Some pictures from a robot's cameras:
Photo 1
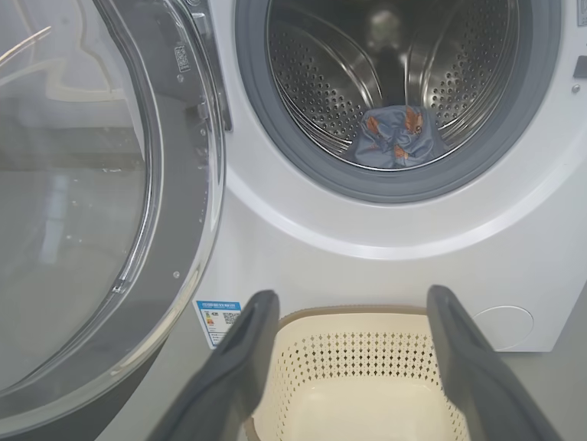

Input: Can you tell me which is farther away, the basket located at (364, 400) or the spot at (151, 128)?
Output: The basket located at (364, 400)
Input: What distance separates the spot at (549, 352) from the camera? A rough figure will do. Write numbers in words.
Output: Fifty-five centimetres
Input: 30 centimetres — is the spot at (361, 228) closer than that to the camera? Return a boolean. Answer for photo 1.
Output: False
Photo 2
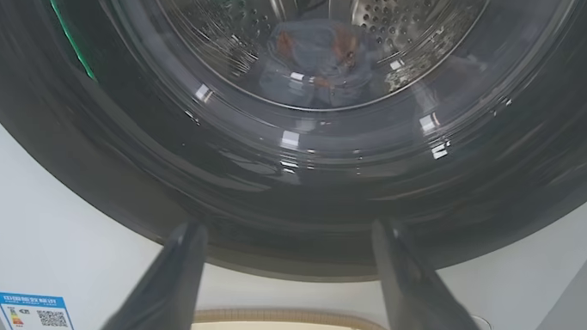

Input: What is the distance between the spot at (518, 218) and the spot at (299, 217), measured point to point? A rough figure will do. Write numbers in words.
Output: Sixteen centimetres
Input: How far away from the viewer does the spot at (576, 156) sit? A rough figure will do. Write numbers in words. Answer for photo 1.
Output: Thirty-seven centimetres
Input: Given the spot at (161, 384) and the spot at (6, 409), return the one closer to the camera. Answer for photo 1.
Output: The spot at (6, 409)
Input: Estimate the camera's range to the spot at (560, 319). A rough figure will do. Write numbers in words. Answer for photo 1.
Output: Forty-nine centimetres
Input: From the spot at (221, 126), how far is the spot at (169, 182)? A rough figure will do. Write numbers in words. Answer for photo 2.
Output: Six centimetres
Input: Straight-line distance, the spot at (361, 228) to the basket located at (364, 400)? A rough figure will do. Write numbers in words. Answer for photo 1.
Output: Twenty-seven centimetres
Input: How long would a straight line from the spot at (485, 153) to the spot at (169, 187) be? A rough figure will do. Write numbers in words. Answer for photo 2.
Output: Twenty-three centimetres
